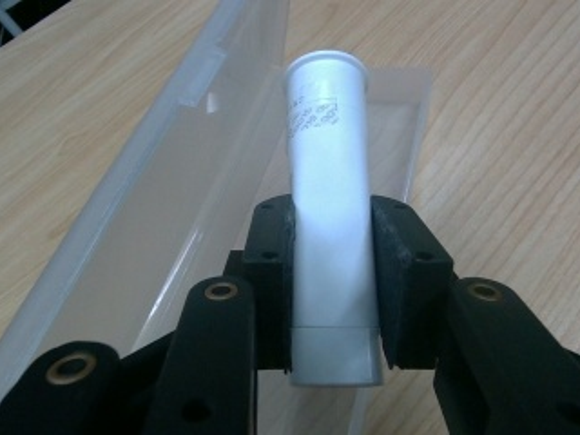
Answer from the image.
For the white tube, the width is 1.8 centimetres.
